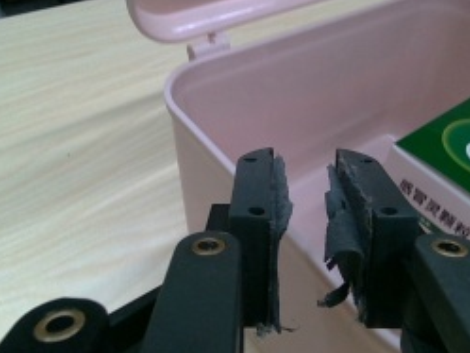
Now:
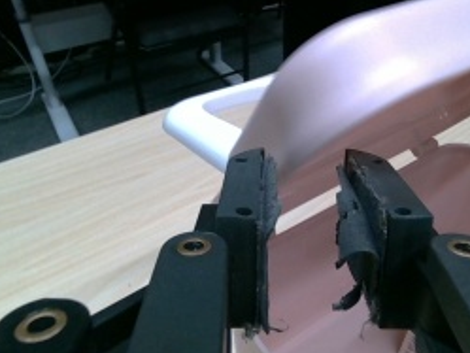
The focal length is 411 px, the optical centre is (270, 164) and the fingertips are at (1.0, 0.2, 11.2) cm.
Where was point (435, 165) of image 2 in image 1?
[412, 12]
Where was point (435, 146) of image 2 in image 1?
out of view
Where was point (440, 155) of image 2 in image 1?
[419, 2]
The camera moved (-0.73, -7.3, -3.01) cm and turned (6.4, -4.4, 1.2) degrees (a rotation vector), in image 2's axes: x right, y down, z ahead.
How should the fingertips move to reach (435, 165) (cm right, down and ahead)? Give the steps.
In image 1: (412, 12)
Lens distortion: small
Without the rotation = (412, 12) rotated by (-6.4, 4.4, -1.2) degrees = (440, 56)
Disparity in y = 56 - 165 = -109 px
Pixels from centre = 56 - 164 = -108 px
Depth = (focal length * move down - pixels from centre * move ahead) / disparity = (411 * (-7.3) - (-108) * (-3.01)) / (-109) = (-3000.3 - 325.08) / (-109) = -3325.38 / (-109) = 30.5 cm
Right of the camera = (x - centre x) * depth / focal length = (435 - 270) * 30.5 / 411 = 12.2 cm
Down from the camera = (y - centre y) * depth / focal length = (165 - 164) * 30.5 / 411 = 0.1 cm
From the fingertips = (right, down, depth) - fingertips = (12.2, 0.1, 30.5) - (1.0, 0.2, 11.2) = (11.2, -0.1, 19.3) cm
Between the fingers? no
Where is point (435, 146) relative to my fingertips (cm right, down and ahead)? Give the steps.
In image 1: out of view, so can't triangulate
Depth: about 29.4 cm
Right of the camera = (x - centre x) * depth / focal length = (435 - 270) * 29.4 / 411 = 11.8 cm
Down from the camera = (y - centre y) * depth / focal length = (146 - 164) * 29.4 / 411 = -1.3 cm
From the fingertips = (right, down, depth) - fingertips = (11.8, -1.3, 29.4) - (1.0, 0.2, 11.2) = (10.8, -1.5, 18.2) cm
Between the fingers? no
